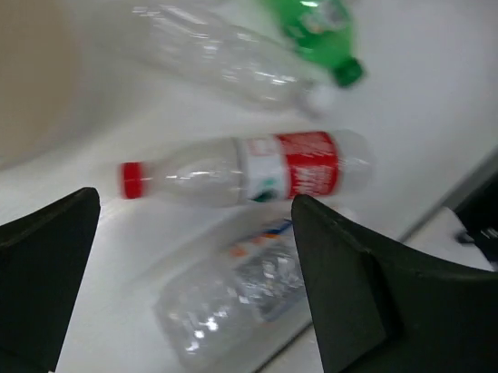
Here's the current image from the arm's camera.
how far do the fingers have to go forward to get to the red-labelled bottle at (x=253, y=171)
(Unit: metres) about 0.101 metres
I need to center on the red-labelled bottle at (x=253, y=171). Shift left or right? right
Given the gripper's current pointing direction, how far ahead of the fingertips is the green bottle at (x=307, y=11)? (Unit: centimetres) about 24.7 centimetres
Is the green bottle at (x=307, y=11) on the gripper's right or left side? right
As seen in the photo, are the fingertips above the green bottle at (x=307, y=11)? no
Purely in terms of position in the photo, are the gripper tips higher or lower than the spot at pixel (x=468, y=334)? higher
